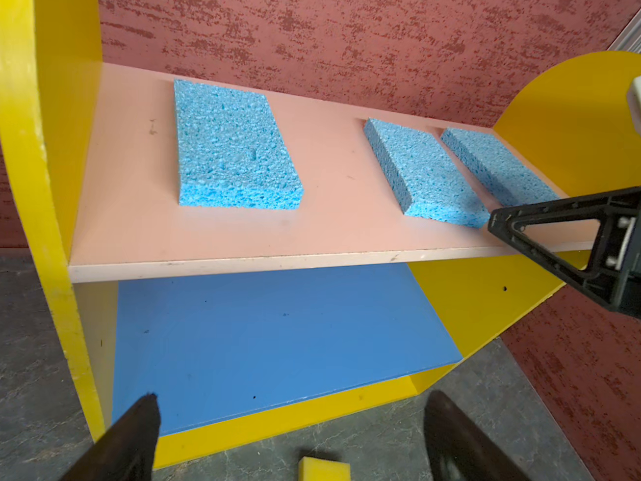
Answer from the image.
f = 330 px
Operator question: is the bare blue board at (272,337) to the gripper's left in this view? Yes
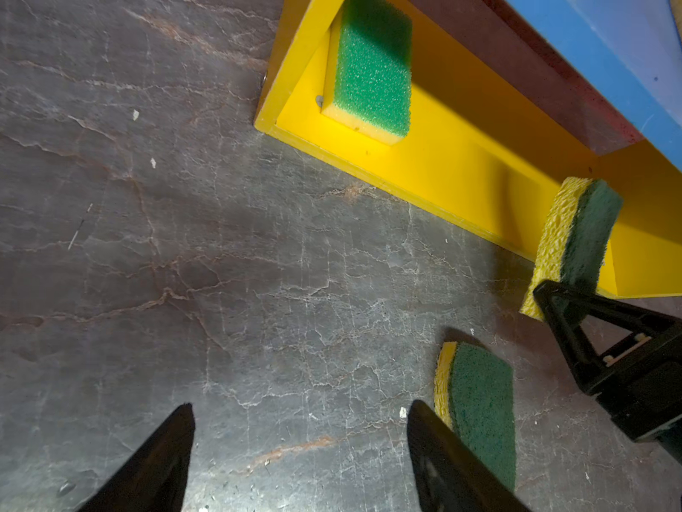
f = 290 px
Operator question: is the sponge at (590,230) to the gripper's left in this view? No
